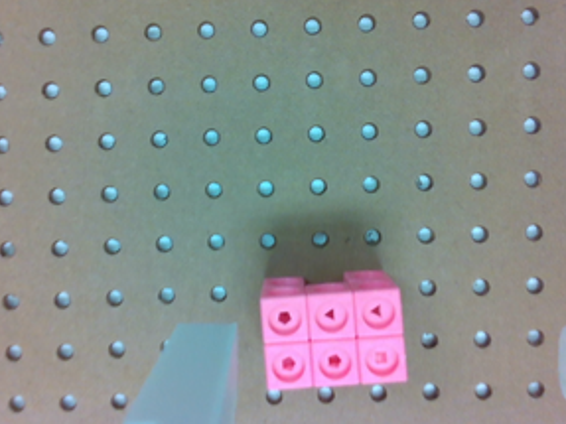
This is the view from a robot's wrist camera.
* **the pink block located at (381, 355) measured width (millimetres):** 19
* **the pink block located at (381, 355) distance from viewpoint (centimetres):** 25.3
